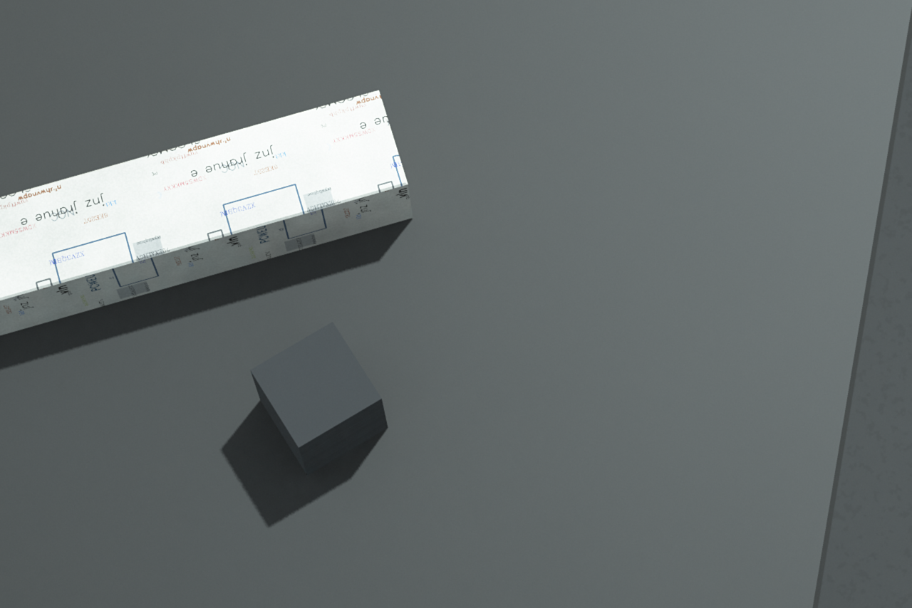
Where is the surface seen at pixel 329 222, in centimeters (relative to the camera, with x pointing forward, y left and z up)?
(116.3, 5.0, 3.2)

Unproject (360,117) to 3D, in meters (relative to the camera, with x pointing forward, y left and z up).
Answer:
(1.160, 0.038, 0.073)

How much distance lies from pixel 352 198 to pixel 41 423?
151 millimetres

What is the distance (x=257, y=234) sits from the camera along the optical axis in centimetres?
115.3

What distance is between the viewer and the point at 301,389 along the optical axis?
3.682ft

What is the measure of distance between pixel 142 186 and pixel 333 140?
0.077 m

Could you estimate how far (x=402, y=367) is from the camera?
116.2cm

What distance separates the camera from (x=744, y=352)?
3.800 feet

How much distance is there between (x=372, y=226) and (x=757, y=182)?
0.506ft

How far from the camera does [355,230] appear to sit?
1178 millimetres

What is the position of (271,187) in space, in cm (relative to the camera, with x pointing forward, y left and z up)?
(115.1, 7.2, 4.5)

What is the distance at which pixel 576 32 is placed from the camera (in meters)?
1.209

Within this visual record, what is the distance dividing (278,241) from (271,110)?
0.065m

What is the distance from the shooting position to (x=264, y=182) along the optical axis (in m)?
1.152

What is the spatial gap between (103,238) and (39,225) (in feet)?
0.085

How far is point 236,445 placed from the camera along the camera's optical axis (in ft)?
3.787

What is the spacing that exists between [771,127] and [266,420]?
9.24 inches

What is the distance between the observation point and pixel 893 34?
120.2 cm
